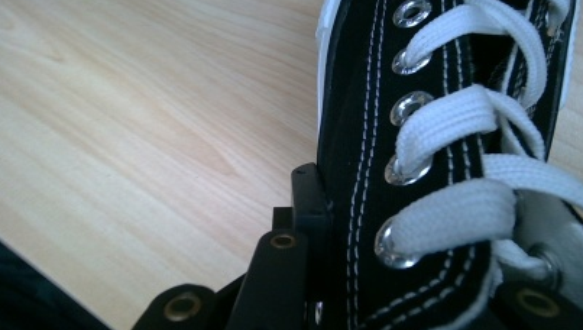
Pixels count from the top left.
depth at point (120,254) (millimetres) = 193
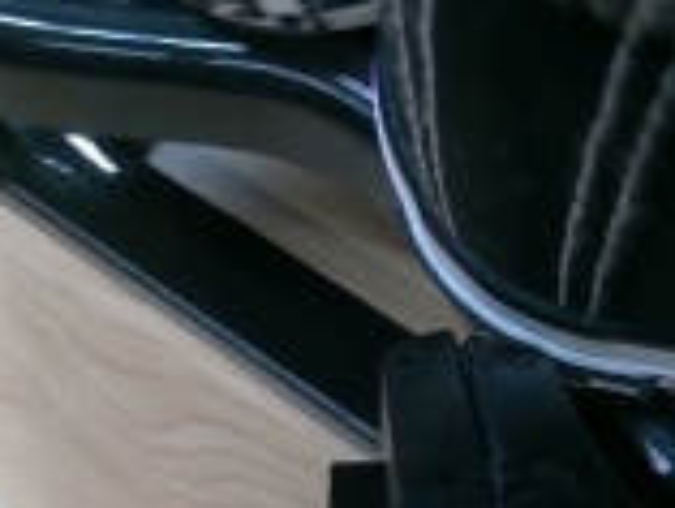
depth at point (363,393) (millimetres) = 229
